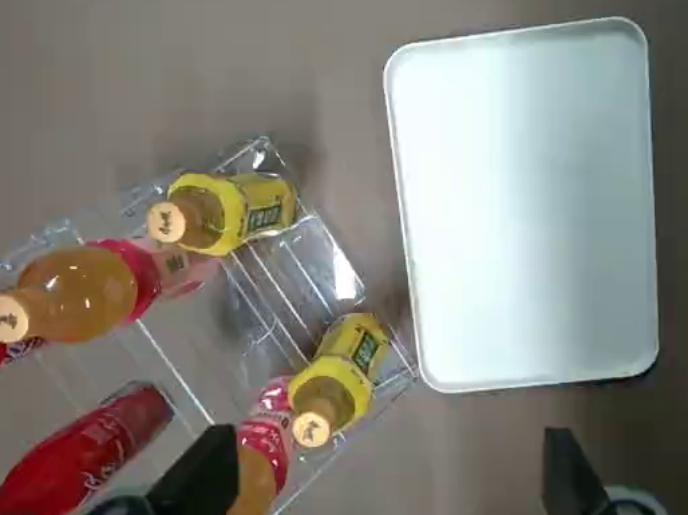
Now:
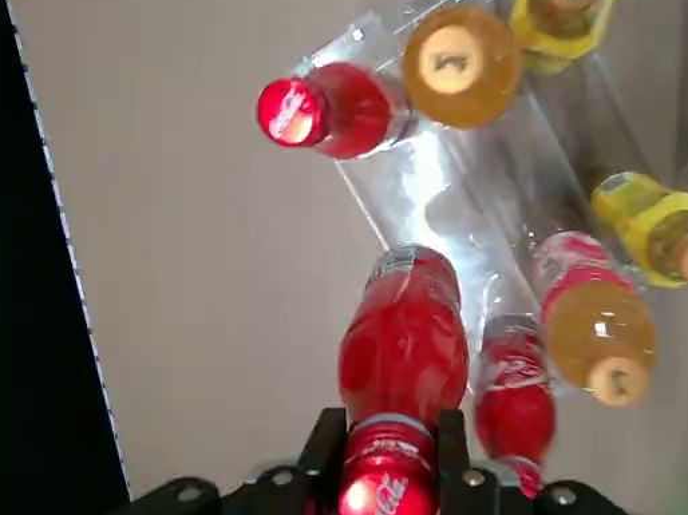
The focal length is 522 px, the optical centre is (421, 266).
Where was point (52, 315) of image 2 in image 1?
out of view
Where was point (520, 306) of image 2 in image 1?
hidden
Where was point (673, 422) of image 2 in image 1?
out of view
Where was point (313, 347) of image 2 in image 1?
hidden
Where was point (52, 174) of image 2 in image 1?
out of view
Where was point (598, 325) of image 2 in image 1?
hidden
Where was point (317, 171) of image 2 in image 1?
hidden
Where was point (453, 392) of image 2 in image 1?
moved
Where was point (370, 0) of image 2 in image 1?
[122, 176]
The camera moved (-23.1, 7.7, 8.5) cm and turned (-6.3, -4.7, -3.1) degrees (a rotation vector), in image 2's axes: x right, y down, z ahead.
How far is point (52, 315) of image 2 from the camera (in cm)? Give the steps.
Same point in image 1: out of view, so can't triangulate
Estimated depth: about 68.1 cm
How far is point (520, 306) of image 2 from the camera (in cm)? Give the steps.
Same point in image 1: hidden, so can't triangulate
Estimated depth: about 41.4 cm
